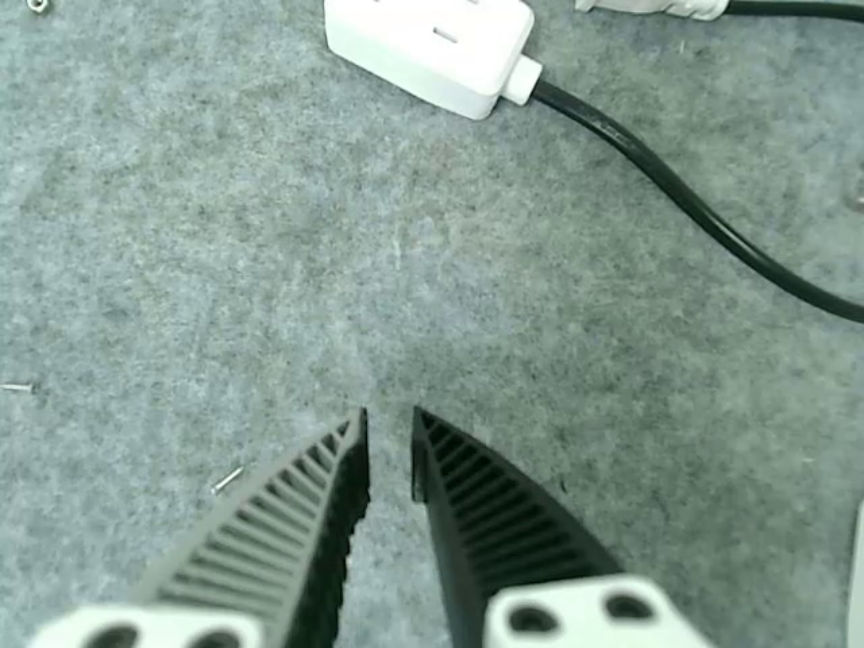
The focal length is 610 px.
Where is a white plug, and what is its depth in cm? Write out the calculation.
Pixel: (451, 53)
Edge pixels: (348, 60), (531, 60)
Size in the image = 531 - 348 = 183 px
Physical size ≈ 4.3 cm
Depth = focal length × physical size / size in the image = 610 × 4.3 / 183 = 14.3 cm
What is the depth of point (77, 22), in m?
0.15
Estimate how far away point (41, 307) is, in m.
0.15
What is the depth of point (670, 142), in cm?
15.0
